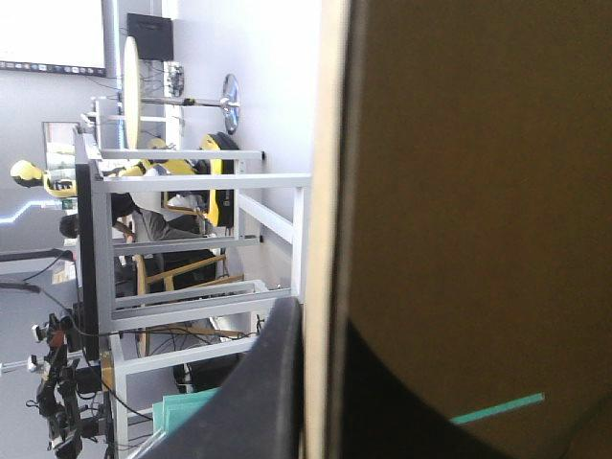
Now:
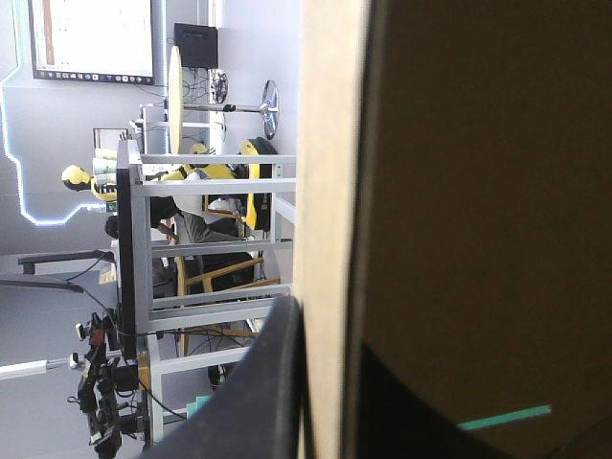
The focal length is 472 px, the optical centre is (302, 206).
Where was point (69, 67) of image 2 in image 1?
[14, 57]
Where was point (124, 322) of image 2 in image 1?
[86, 322]
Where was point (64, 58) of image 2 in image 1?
[8, 47]
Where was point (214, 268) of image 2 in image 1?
[175, 266]
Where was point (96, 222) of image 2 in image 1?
[50, 220]
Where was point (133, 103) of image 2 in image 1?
[85, 96]
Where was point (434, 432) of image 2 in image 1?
on the gripper
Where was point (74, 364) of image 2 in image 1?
[33, 367]
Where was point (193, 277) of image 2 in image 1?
[154, 275]
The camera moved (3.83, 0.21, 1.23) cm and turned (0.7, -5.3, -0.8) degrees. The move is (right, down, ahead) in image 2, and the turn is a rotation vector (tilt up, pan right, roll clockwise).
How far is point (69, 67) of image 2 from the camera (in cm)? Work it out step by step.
In image 1: (14, 57)
Lens distortion: small
Corrected for the turn = (14, 57) rotated by (-0.7, 5.3, 0.8) degrees = (74, 67)
Parallax in x = 74 − 69 = 5 px, too small to triangulate
Depth by eye ≈ 378.7 cm
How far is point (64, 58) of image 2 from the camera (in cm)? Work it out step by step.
In image 1: (8, 47)
Lens distortion: small
Corrected for the turn = (8, 47) rotated by (-0.7, 5.3, 0.8) degrees = (68, 58)
Parallax in x = 68 − 64 = 4 px, too small to triangulate
Depth by eye ≈ 375.5 cm
